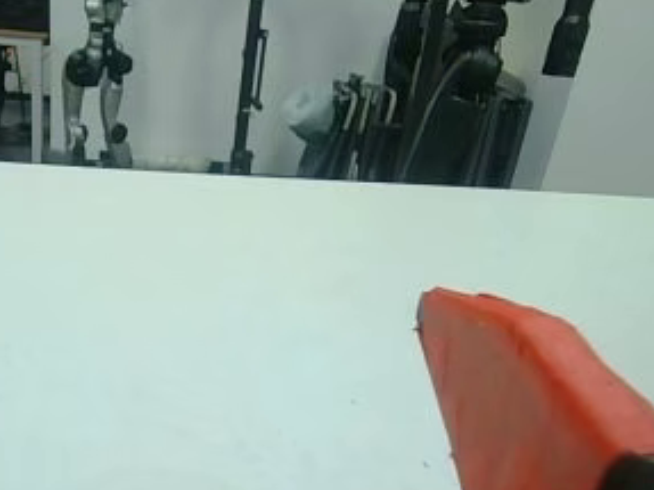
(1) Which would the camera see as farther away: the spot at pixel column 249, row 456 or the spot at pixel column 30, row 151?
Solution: The spot at pixel column 30, row 151
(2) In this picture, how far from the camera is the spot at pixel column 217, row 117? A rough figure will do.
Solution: 279 centimeters
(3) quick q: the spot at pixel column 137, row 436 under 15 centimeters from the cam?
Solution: No
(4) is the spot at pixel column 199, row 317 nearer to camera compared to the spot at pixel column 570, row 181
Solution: Yes
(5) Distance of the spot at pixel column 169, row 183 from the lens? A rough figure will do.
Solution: 60 centimeters
